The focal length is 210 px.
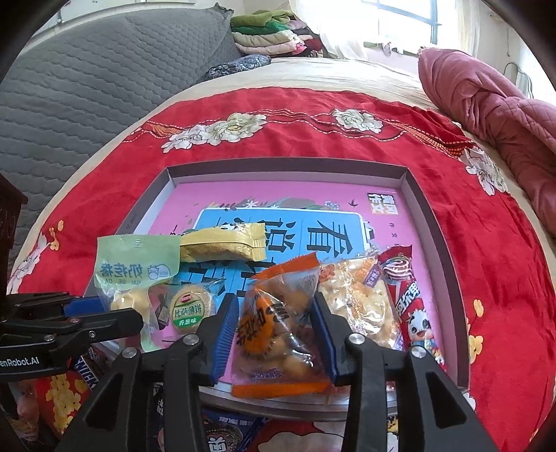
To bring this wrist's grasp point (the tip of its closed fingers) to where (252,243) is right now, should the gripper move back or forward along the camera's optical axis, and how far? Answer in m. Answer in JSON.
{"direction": "forward", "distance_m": 0.036}

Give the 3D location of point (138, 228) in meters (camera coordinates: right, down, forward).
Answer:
(-0.153, -0.017, 0.203)

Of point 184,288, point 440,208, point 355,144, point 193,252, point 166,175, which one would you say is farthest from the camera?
point 355,144

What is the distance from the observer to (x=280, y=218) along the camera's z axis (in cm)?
20.4

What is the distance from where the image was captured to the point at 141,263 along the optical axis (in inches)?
5.65

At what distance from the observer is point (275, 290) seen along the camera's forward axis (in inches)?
4.43

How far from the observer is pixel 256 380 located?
0.10 meters

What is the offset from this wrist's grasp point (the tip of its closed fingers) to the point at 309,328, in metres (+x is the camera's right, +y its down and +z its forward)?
(0.016, 0.007, -0.027)

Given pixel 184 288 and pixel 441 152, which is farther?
pixel 441 152

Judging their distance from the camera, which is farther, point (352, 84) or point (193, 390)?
point (352, 84)

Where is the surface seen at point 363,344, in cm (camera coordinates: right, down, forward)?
(3.4, 4.0, 7.2)

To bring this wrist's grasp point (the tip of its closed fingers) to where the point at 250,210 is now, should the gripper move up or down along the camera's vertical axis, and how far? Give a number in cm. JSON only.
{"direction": "up", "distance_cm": 7.0}

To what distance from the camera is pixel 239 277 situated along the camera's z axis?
16.7cm

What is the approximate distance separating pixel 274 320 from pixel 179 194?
0.21 metres

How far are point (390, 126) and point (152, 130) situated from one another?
20.45 inches

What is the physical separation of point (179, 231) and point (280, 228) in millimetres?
106

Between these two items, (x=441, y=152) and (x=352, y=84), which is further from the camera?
(x=352, y=84)

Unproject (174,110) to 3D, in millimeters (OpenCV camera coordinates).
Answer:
(-287, -380, 473)

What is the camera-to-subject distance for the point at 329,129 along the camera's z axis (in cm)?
30.0

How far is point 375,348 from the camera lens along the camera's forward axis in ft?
0.23

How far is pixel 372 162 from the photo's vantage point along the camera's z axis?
205 millimetres

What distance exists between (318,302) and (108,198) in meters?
0.33

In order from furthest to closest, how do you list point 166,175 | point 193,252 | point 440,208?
point 166,175 → point 440,208 → point 193,252

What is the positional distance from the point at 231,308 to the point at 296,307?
0.03 m

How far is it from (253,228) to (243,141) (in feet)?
0.63

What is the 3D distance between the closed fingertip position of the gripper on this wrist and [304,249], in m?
0.06

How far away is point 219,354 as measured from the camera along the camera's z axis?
74 mm
